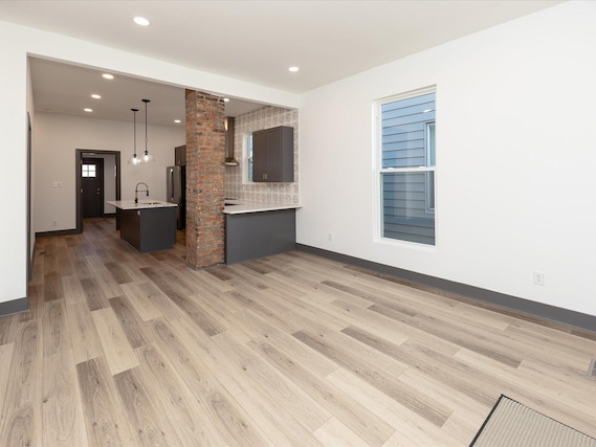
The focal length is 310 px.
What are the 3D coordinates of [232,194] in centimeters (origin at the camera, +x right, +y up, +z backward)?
(-160, 71, -753)

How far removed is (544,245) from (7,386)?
4208 mm

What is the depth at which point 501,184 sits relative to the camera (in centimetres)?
318

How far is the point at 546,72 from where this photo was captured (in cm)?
288

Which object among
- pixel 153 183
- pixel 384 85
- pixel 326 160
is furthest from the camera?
pixel 153 183

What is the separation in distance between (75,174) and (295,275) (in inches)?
250

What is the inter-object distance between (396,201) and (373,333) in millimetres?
2160

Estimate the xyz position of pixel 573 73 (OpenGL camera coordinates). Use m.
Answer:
(2.30, 1.25, -2.74)

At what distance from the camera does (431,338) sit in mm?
2584

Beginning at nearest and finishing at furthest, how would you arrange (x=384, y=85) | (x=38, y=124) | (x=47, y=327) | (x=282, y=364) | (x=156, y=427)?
1. (x=156, y=427)
2. (x=282, y=364)
3. (x=47, y=327)
4. (x=384, y=85)
5. (x=38, y=124)

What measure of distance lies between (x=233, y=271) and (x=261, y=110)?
3.53 meters

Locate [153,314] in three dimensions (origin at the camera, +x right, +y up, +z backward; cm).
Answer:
(-137, -86, -293)

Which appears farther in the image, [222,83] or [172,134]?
[172,134]

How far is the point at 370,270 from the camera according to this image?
4450mm

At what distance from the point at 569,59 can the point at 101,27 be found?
13.9 feet

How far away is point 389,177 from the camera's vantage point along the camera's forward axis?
4.33m

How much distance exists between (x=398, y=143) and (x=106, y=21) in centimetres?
348

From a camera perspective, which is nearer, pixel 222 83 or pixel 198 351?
pixel 198 351

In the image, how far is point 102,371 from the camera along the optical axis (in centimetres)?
202

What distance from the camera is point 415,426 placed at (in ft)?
5.41

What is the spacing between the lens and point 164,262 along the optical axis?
4829 millimetres

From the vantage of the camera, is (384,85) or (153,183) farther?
(153,183)

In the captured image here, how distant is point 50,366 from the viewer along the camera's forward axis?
6.70 feet
